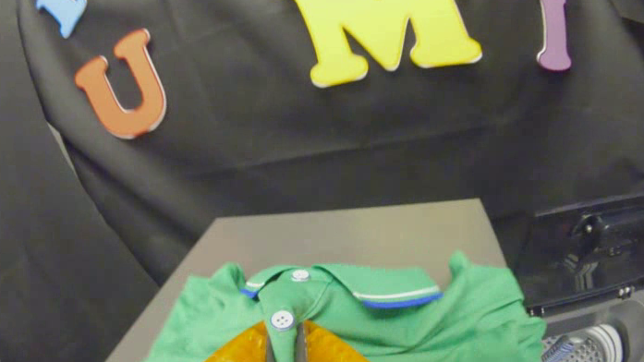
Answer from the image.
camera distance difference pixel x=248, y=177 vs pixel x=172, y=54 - 18 centimetres
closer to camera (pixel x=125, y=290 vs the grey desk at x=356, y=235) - the grey desk at x=356, y=235
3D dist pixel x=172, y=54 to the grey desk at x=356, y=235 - 59 centimetres
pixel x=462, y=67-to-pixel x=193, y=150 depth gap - 16 centimetres
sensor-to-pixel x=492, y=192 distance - 71 centimetres
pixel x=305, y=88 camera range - 59 centimetres
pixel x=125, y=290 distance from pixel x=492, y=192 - 118 centimetres
